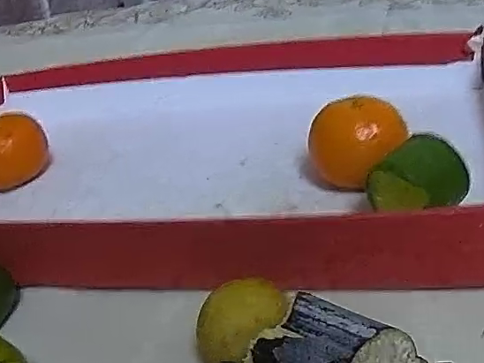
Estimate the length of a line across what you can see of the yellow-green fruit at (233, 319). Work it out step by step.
True size ≈ 3.0 cm
Opposite edges: (199, 354), (271, 283)
Size in the image = √((271 - 199)² + (354 - 283)²) = 101 px
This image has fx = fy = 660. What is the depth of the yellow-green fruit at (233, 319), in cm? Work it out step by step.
Depth = focal length · true size / size in the image = 660 · 3.0 / 101 = 19.6 cm
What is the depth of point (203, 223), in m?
0.212
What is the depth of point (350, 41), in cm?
36.5
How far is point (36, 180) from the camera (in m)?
0.320
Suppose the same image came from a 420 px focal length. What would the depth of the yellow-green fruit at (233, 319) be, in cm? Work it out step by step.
Depth = focal length · true size / size in the image = 420 · 3.0 / 101 = 12.5 cm
